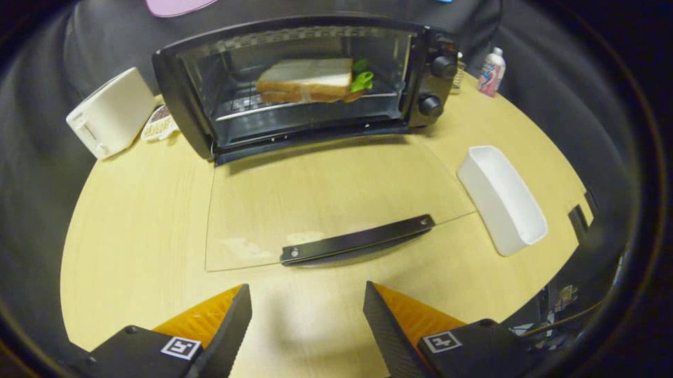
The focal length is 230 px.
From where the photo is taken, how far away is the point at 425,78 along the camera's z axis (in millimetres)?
237

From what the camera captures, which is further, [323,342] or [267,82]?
[267,82]

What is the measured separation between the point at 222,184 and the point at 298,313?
0.206 m

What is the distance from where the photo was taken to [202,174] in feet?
0.919

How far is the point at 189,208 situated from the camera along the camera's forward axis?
250 millimetres

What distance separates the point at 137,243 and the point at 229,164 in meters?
0.191

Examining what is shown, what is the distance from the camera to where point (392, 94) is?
27.8 centimetres

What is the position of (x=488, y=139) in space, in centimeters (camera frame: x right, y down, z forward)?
(28.3, -10.8, 34.2)

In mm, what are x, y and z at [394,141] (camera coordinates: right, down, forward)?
(86, -79, 319)

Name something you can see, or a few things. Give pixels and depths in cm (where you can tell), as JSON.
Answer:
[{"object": "pale wooden tabletop", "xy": [136, 236], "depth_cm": 22.0}, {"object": "long black bar handle", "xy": [357, 240], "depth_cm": 21.3}, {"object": "white rectangular tray", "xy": [501, 198], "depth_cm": 20.6}, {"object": "white boxy toaster", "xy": [112, 112]}]

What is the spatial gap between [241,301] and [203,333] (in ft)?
0.145

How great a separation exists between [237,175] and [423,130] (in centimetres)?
29.1

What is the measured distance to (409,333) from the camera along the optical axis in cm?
7.9

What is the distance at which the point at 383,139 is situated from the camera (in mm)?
322

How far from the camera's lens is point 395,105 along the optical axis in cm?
29.2

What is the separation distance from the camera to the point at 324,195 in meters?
0.265

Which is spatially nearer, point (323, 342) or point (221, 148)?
point (323, 342)

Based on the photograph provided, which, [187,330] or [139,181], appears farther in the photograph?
[139,181]
